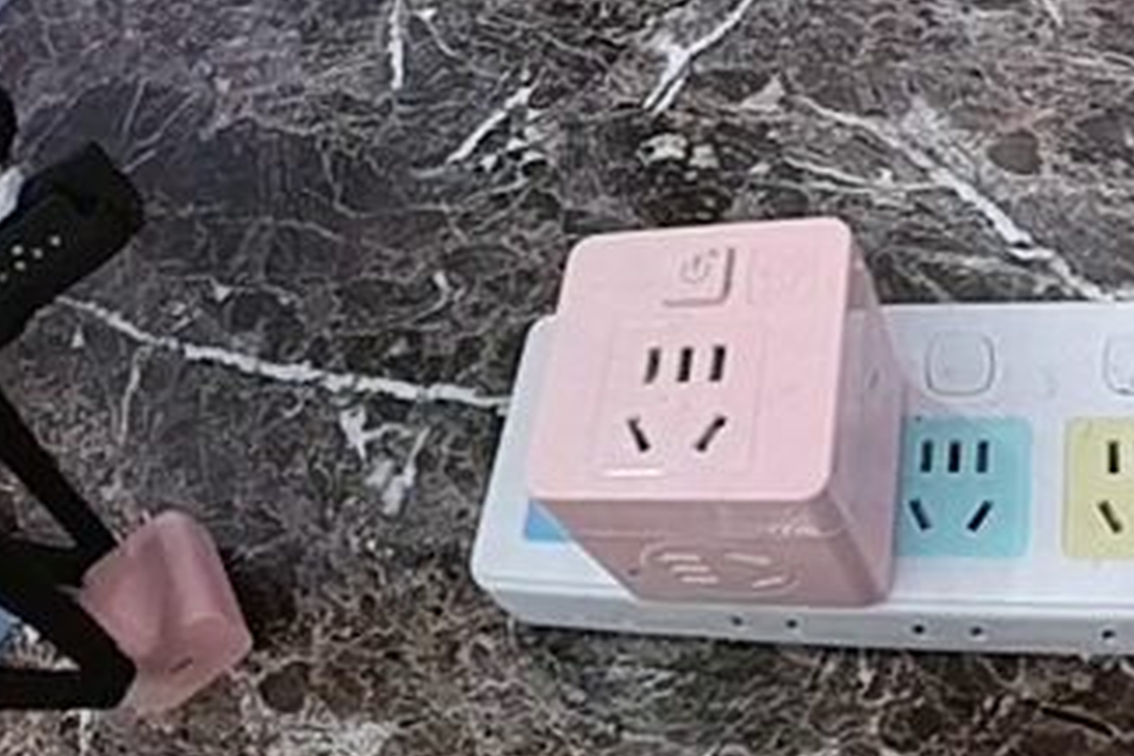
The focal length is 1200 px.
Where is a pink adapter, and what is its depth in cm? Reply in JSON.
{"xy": [715, 439], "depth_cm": 21.2}
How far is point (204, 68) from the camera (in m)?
0.495
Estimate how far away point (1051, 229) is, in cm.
31.8
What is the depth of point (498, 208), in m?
0.387
